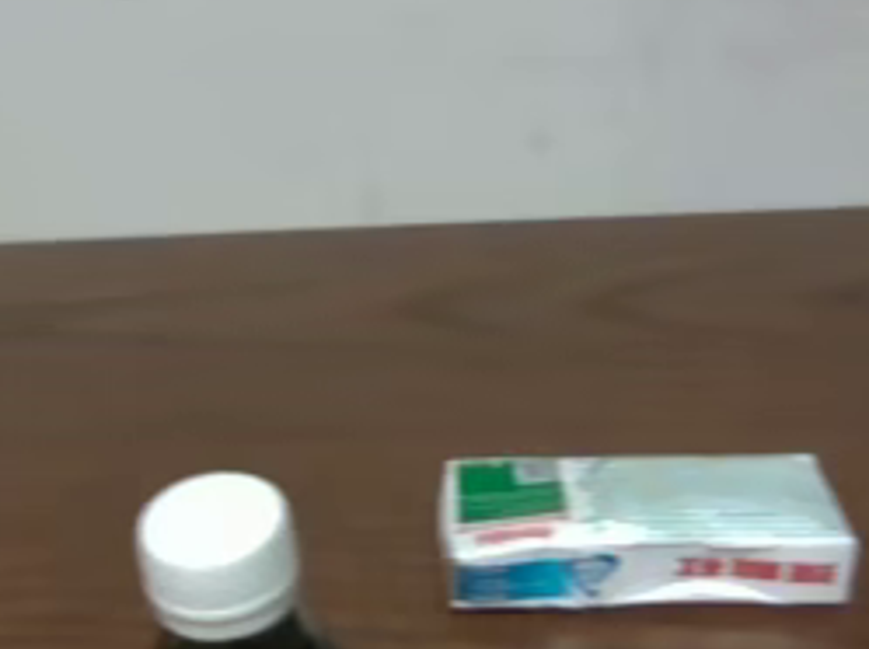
The box at pixel column 574, row 532 appears at a camera distance of 336 millimeters.
The estimate for the length of the box at pixel column 574, row 532 is 120 millimeters.
